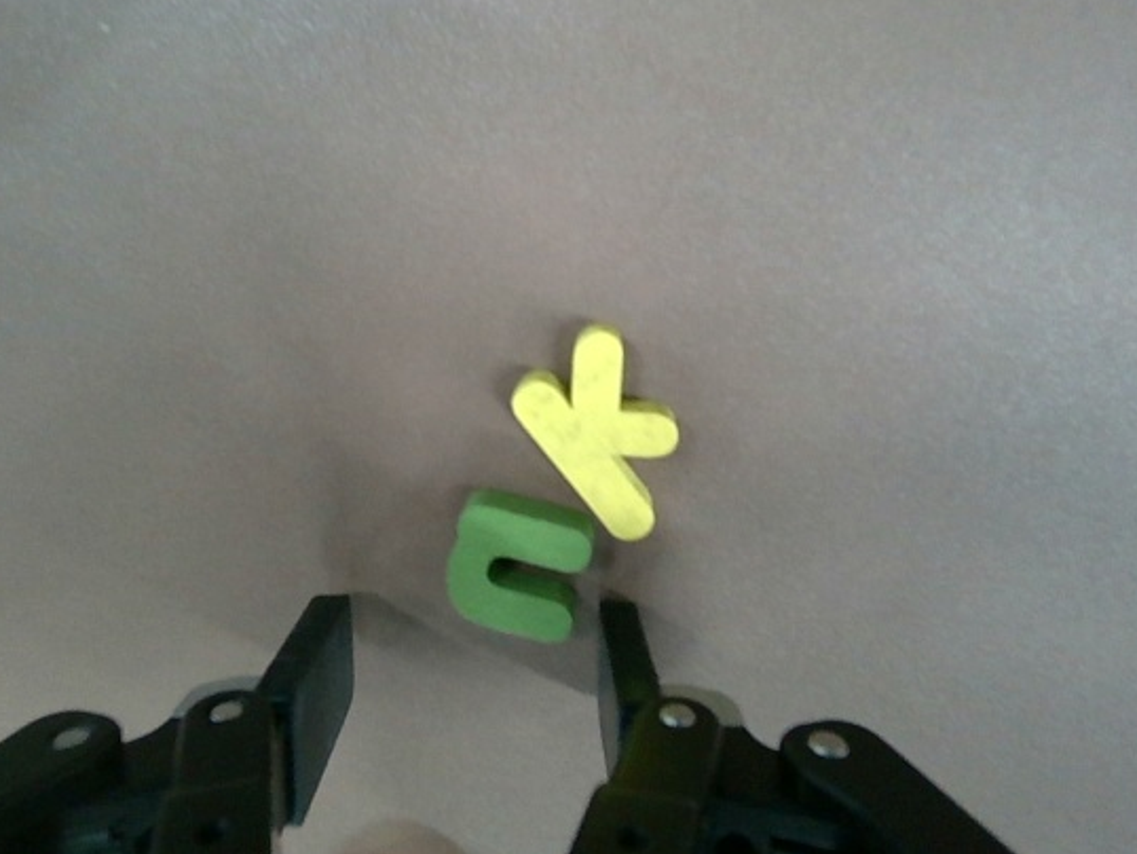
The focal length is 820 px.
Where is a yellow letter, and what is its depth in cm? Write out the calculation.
Location: (592, 430)
Edges: (563, 474), (651, 402)
Apparent size = √((651 - 563)² + (474 - 402)²) = 114 px
True size ≈ 2.0 cm
Depth = focal length × true size / apparent size = 820 × 2.0 / 114 = 14.4 cm
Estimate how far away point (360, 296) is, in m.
0.146
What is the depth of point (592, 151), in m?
0.136
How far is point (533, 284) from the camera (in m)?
0.142
